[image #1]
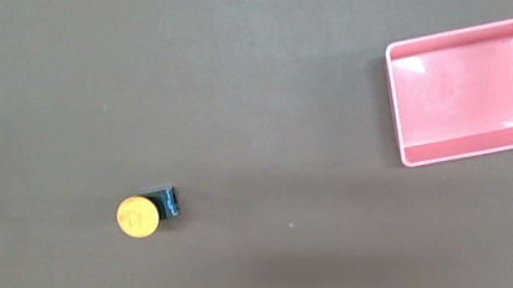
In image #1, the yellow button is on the left.
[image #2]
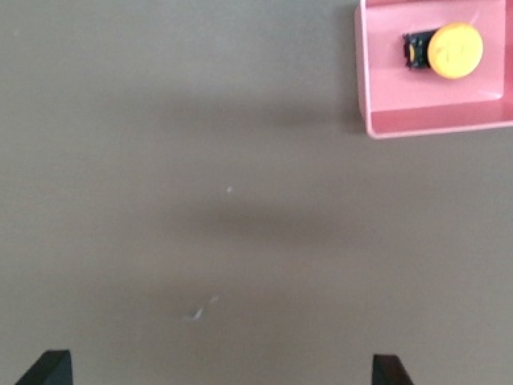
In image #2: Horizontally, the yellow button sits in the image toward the right.
